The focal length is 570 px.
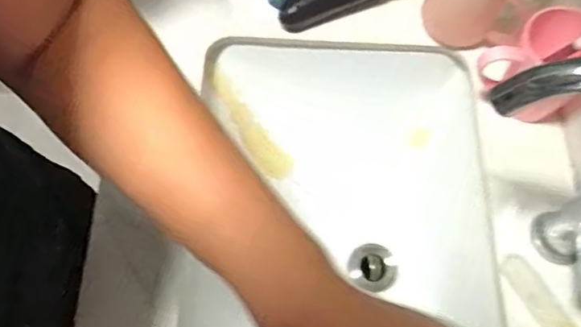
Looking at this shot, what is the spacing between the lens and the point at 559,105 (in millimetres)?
588

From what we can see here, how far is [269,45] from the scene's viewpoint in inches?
25.99

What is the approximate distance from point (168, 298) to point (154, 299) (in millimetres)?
13

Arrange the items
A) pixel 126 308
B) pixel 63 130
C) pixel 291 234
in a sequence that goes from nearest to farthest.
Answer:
pixel 291 234 → pixel 63 130 → pixel 126 308

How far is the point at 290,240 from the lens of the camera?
29.7 cm

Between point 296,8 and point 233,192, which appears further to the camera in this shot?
point 296,8

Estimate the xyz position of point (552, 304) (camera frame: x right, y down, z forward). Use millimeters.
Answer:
(240, 128, 542)

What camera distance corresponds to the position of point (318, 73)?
662 millimetres

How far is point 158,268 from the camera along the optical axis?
1.816 ft

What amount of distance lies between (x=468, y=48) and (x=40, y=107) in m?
0.48

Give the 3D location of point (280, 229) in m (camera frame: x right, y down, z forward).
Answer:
(-0.005, 0.035, 0.299)

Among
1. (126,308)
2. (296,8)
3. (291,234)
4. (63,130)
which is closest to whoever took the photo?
(291,234)

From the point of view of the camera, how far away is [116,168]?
1.088 feet

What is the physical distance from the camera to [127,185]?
0.33 meters

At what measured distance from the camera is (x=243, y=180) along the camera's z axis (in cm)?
31.1

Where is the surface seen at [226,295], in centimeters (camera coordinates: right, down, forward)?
(-6.3, 13.0, 56.6)

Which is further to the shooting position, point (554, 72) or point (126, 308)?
point (126, 308)

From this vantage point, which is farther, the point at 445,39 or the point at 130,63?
the point at 445,39

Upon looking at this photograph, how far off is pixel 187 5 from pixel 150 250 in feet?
0.99

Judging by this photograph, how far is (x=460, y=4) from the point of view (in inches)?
23.23

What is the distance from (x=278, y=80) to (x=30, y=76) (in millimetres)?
363

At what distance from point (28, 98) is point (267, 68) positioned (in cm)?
34.4

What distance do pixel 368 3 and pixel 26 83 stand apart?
0.42 meters
